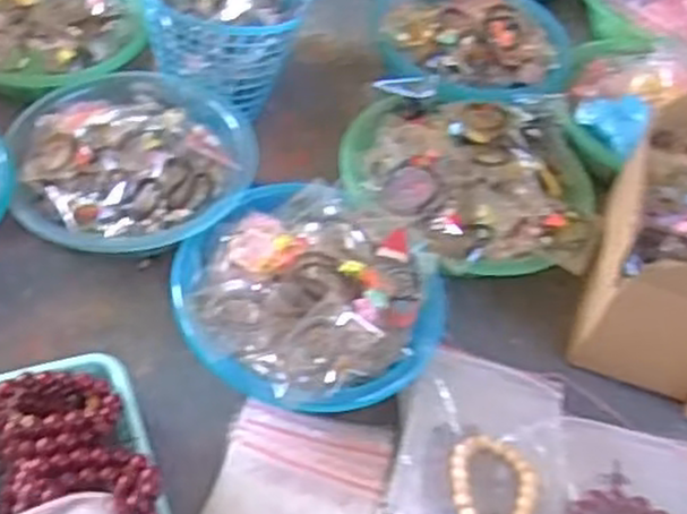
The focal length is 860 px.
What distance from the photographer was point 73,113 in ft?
2.751

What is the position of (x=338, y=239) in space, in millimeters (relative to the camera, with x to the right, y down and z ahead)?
(-5, -16, 767)

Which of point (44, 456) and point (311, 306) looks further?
point (311, 306)

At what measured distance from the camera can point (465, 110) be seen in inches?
35.08

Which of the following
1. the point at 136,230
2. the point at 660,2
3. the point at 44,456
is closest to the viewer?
the point at 44,456

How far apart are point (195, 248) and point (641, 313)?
14.81 inches

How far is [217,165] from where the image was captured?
0.808m

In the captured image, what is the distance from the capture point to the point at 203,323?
0.692 meters

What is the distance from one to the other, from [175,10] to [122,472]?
1.511ft

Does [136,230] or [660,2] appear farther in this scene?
[660,2]

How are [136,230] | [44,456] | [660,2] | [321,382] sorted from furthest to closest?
[660,2] > [136,230] > [321,382] > [44,456]

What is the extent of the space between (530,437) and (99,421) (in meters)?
0.330

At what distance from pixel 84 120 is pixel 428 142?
0.344 metres

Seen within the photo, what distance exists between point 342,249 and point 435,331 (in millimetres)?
103

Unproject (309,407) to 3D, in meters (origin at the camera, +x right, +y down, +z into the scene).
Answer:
(-0.028, 0.115, 0.676)

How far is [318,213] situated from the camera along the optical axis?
791 millimetres

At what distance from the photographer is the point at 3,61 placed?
0.871m

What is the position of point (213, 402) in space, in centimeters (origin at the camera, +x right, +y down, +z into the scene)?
(-11.5, 12.7, 75.8)

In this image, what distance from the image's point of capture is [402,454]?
0.658 m

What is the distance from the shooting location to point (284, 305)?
711mm

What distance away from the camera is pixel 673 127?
0.834 metres

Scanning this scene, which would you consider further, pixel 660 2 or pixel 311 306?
pixel 660 2
